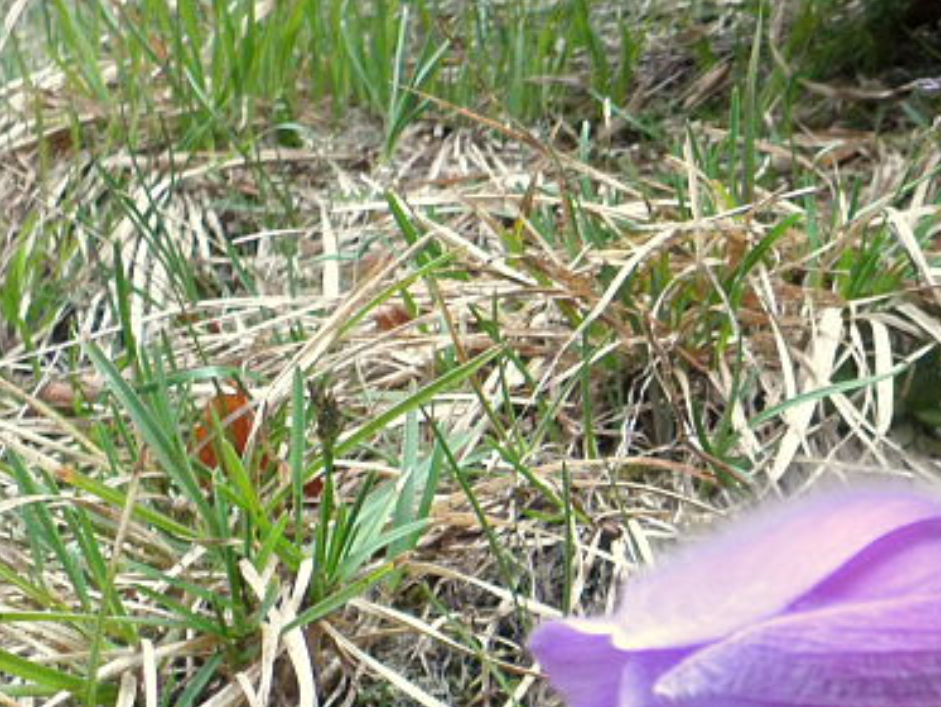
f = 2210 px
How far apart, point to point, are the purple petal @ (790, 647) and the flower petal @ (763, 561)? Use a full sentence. The vector from the purple petal @ (790, 647) to the flower petal @ (763, 561) has a length of 1.4 centimetres.
